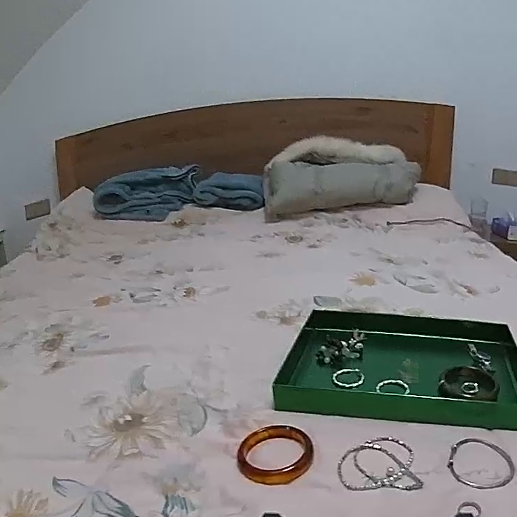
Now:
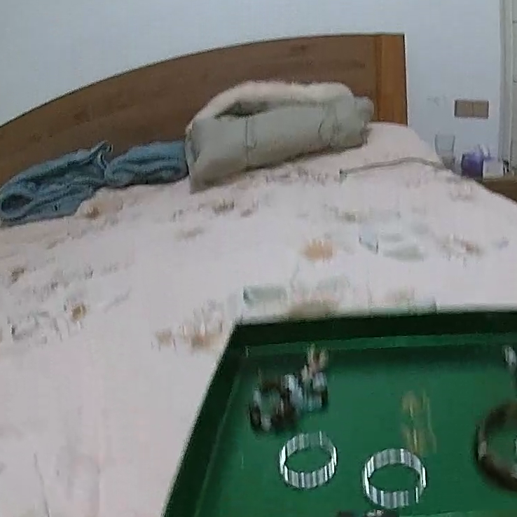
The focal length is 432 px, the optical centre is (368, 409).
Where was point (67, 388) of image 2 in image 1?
[192, 332]
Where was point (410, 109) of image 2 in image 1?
[452, 174]
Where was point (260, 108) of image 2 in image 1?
[329, 160]
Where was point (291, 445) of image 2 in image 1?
[339, 371]
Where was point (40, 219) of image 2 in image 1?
[131, 218]
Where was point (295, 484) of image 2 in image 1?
[340, 386]
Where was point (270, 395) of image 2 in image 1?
[330, 348]
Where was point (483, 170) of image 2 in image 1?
[508, 233]
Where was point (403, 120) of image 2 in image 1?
[445, 184]
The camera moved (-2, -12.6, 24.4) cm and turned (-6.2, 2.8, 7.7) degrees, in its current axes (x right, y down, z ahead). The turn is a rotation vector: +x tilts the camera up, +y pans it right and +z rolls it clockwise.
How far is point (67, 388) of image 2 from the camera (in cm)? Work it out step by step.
Same point in image 1: (192, 332)
Lens distortion: too large to triangulate
Depth by eye: about 36.4 cm
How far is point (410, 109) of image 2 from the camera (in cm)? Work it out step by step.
Same point in image 1: (452, 174)
Lens distortion: too large to triangulate
Depth by eye: about 144.2 cm
